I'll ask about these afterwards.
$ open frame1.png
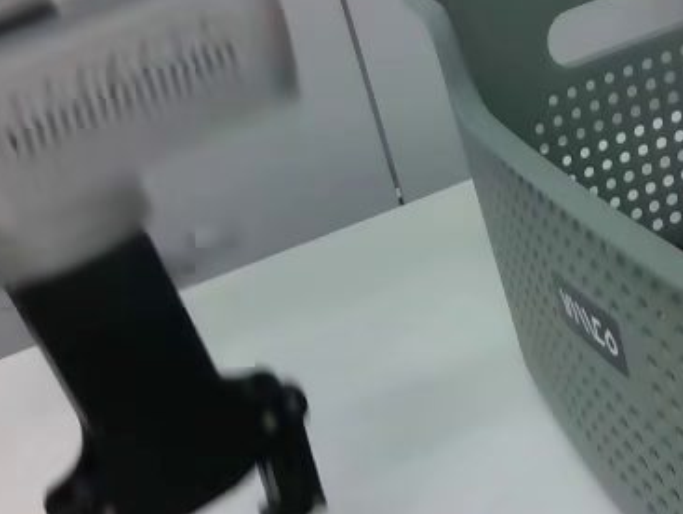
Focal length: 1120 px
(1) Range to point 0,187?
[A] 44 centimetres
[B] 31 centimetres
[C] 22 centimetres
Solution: B
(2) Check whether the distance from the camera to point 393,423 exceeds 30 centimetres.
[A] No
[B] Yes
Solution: B
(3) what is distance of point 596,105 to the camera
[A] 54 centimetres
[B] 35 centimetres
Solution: A
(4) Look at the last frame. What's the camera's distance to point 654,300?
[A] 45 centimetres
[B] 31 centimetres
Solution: B
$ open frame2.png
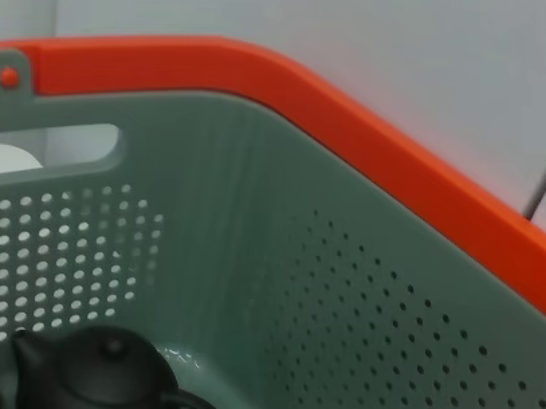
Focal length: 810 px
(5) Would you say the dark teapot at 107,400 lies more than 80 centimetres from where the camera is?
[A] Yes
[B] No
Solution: B
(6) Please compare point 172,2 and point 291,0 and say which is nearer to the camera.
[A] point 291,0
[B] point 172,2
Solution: A
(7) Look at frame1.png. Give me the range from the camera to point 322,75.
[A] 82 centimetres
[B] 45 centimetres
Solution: A
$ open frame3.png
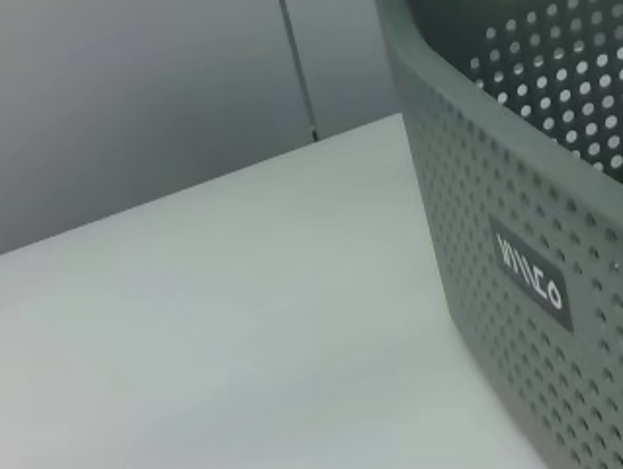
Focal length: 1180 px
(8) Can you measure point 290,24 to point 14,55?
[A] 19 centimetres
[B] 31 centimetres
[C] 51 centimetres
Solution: A
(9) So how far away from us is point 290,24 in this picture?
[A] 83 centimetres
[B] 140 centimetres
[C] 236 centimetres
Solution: A
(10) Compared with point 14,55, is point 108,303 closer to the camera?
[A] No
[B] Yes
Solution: B
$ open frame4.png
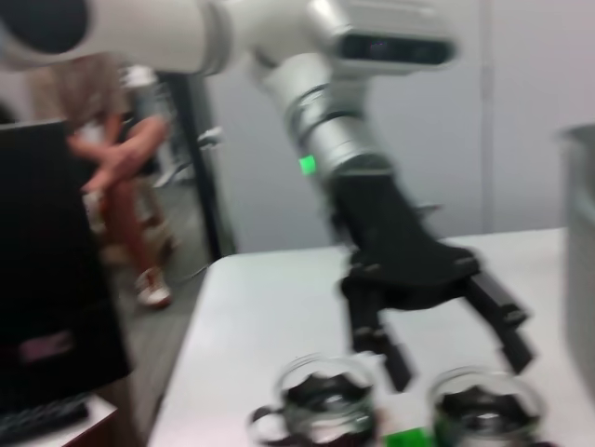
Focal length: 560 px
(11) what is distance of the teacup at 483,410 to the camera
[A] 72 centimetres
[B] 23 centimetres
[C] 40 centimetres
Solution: C
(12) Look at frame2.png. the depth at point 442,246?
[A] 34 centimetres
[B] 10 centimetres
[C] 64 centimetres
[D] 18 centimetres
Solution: A
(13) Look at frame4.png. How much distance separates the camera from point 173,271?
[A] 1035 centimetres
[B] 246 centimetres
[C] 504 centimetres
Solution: B
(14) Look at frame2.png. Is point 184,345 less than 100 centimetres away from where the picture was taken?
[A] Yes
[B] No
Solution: A
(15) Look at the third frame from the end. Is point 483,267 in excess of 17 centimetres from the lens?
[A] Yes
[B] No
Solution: A
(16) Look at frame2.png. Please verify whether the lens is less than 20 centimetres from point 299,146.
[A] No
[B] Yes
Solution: A
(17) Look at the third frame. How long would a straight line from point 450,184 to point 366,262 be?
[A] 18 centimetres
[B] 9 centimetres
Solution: A
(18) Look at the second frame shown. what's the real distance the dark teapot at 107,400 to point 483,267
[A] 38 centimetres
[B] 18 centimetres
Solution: B
